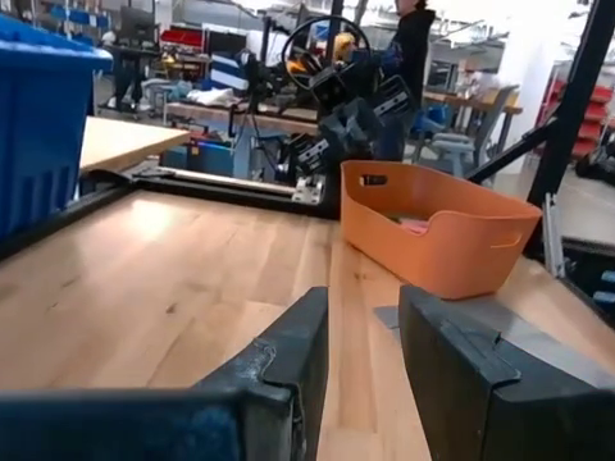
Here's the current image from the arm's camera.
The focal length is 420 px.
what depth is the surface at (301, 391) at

0.063 metres

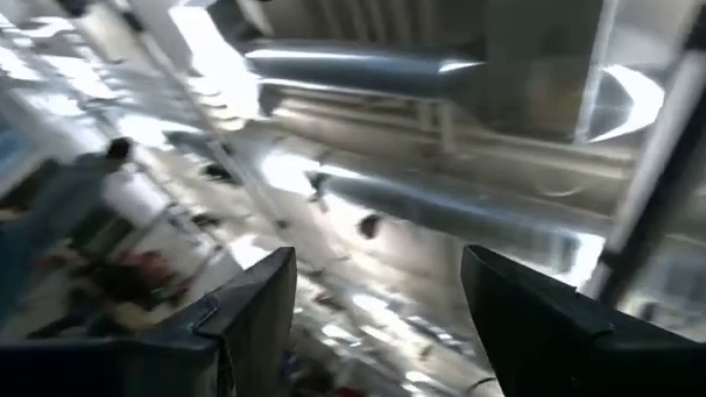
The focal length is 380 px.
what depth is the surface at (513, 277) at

0.083 metres

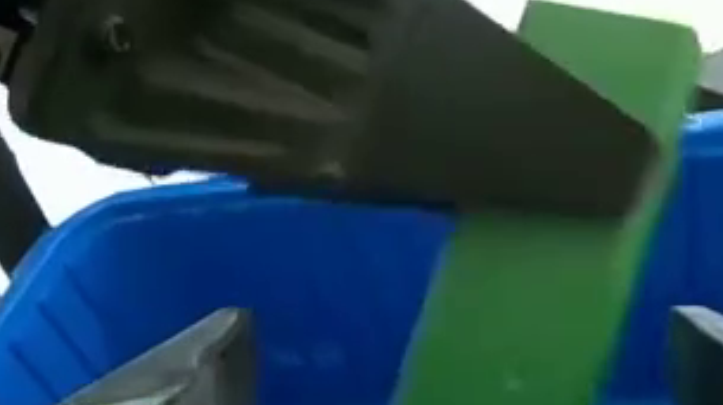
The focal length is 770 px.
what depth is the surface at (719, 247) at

0.403 metres

